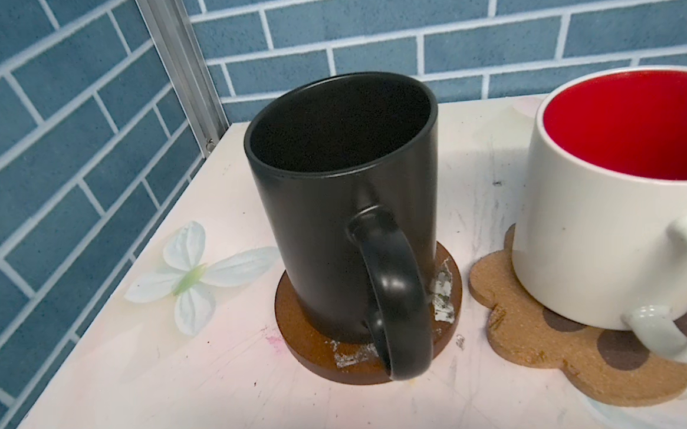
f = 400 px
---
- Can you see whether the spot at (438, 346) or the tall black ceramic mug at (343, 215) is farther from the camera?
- The spot at (438, 346)
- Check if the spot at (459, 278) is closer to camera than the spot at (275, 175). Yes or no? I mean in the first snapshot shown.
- No
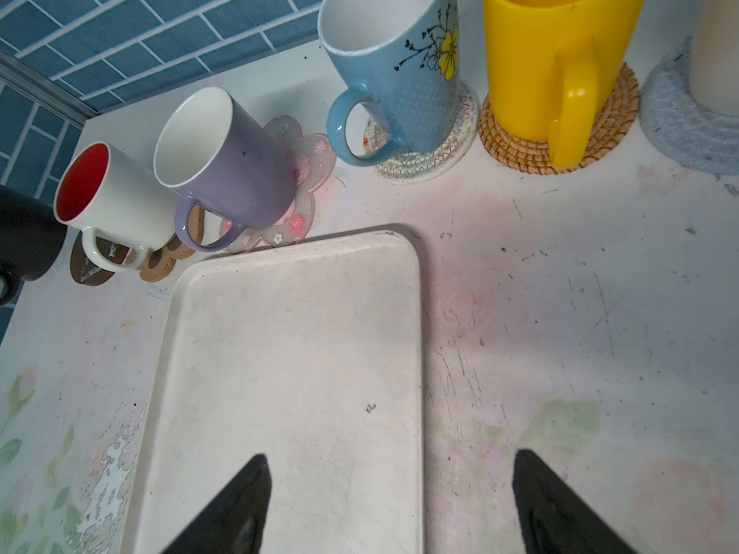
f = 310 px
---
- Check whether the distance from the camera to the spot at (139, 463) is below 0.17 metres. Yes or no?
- No
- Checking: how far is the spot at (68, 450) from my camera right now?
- Approx. 0.365 metres
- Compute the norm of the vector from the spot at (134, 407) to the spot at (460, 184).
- Approx. 0.390 metres
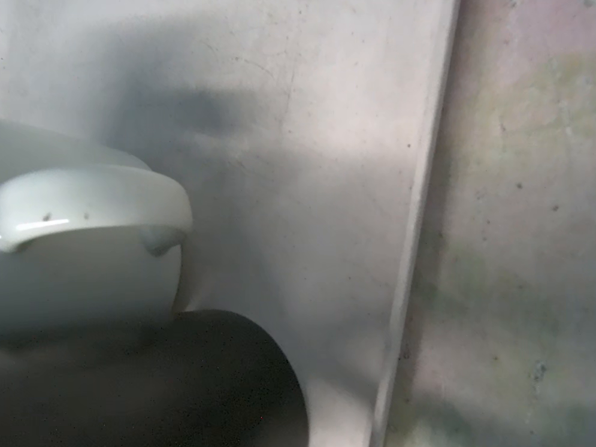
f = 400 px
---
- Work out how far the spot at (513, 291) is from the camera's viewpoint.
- Approx. 0.108 metres
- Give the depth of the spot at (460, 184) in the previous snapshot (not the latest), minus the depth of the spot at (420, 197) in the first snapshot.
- 0.096 metres
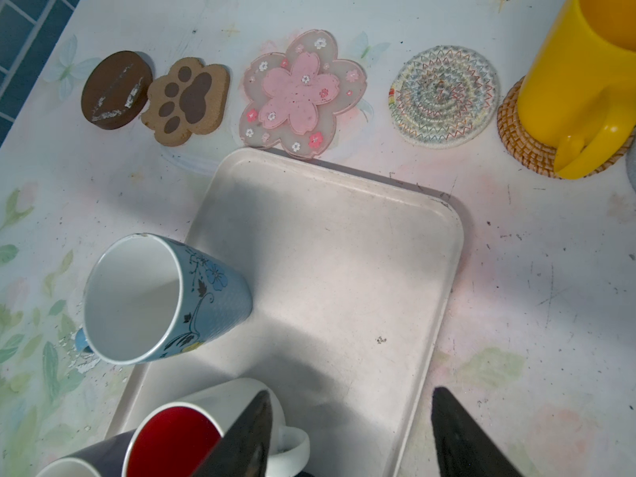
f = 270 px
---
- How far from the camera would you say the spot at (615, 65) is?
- Approx. 0.136 metres
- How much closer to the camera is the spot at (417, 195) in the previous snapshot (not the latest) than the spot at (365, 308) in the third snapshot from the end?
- 0.133 metres
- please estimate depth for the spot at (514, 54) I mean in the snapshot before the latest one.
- Approx. 0.113 metres
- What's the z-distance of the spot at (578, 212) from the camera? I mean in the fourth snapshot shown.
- Approx. 0.206 metres
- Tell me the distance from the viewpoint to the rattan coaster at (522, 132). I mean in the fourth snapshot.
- Approx. 0.231 metres
